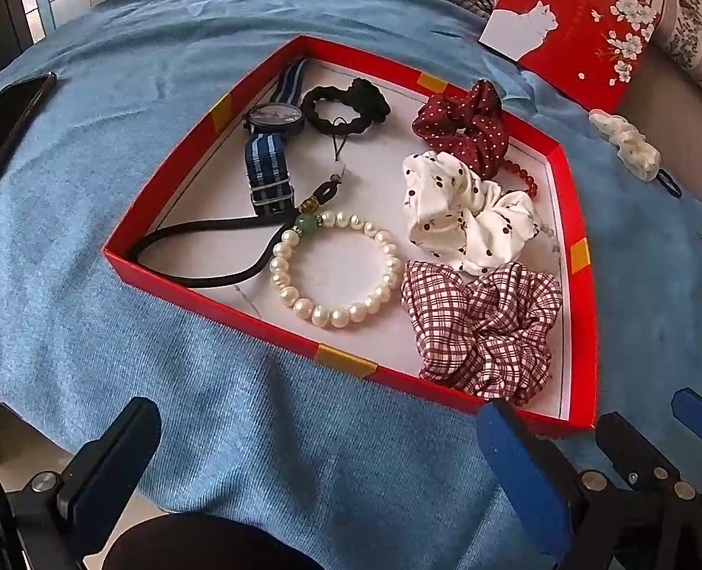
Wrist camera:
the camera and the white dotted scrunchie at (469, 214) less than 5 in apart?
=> No
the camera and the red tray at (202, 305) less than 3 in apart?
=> No
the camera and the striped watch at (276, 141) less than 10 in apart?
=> Yes
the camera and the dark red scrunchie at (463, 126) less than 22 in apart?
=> Yes
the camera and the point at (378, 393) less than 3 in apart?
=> No
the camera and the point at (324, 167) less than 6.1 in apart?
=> No
